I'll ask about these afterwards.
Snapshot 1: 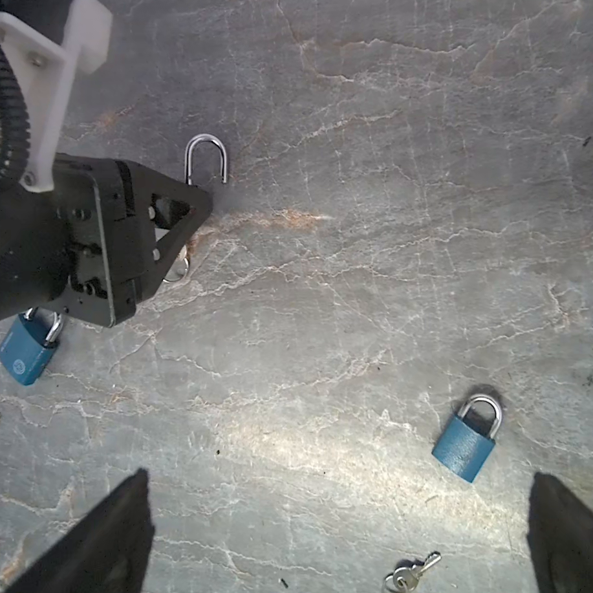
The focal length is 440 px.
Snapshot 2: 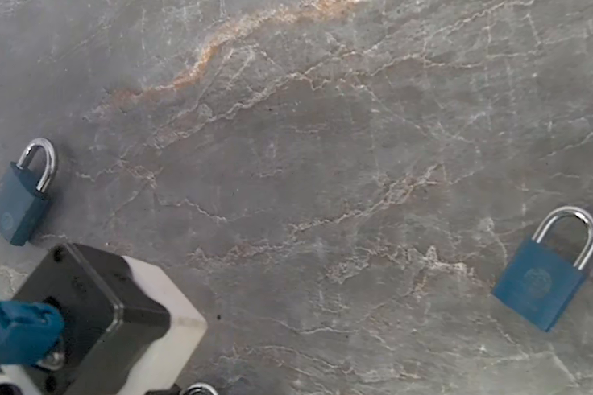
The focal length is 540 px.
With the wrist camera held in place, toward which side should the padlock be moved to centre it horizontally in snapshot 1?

left

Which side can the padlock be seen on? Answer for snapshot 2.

right

